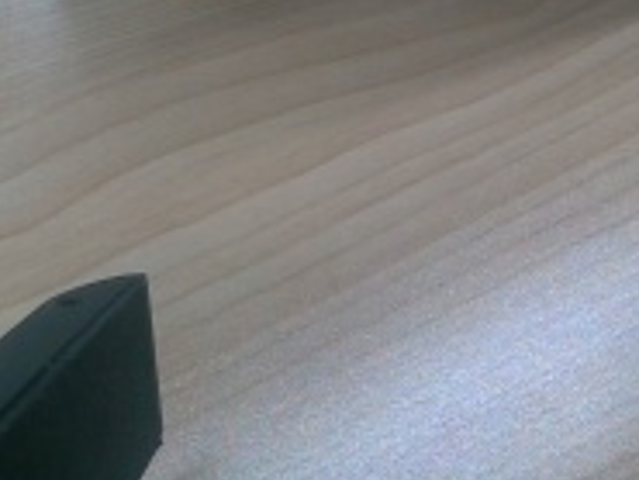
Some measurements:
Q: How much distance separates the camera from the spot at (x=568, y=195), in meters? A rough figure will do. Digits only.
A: 0.16
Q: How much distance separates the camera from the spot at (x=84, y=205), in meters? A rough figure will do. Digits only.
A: 0.16
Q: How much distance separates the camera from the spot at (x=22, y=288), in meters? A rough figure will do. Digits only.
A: 0.15
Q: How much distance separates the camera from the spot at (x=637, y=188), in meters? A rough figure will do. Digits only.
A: 0.16
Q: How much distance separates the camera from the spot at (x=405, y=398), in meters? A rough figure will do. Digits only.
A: 0.13
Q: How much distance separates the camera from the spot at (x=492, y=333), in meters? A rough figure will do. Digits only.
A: 0.14
